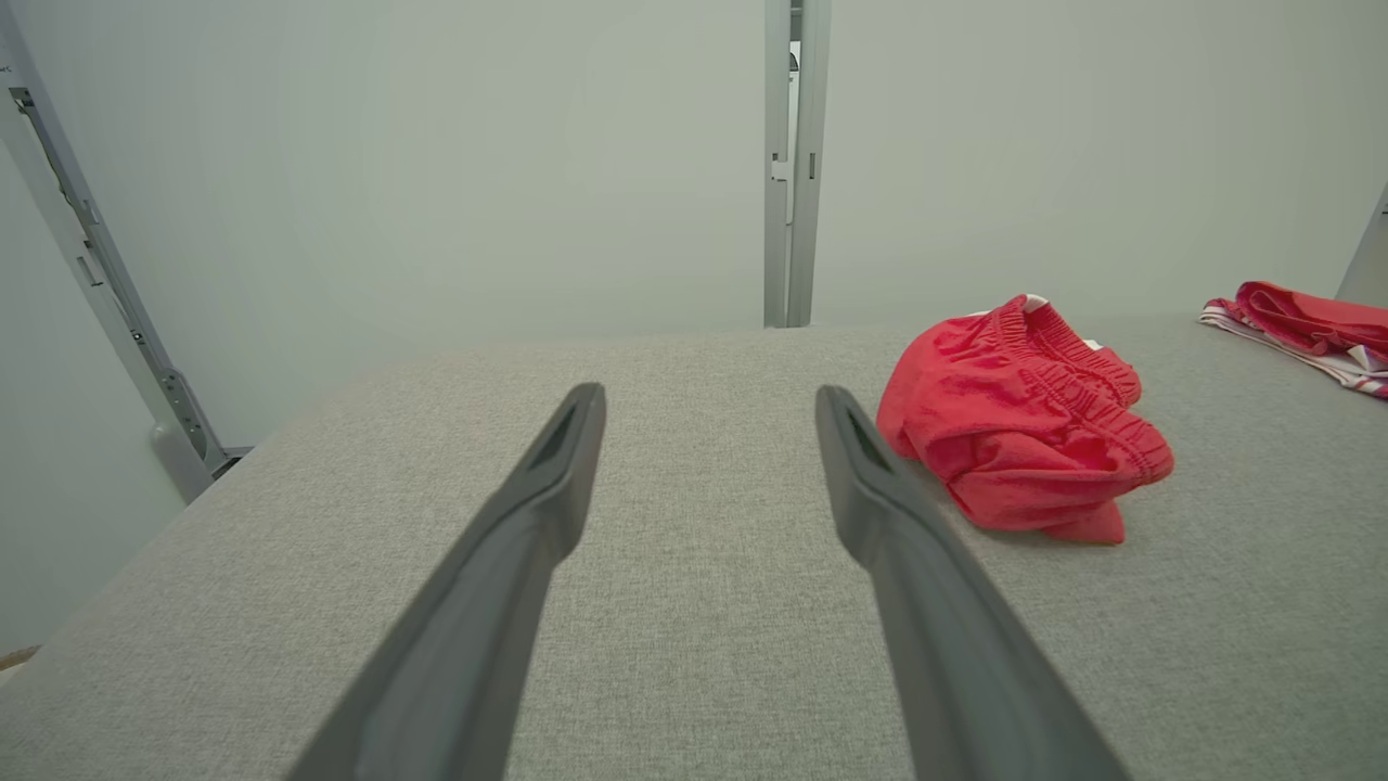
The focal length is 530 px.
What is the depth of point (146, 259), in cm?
78.6
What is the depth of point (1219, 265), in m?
0.828
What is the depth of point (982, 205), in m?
0.782
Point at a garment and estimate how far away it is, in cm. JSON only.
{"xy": [1004, 405], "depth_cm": 26.9}
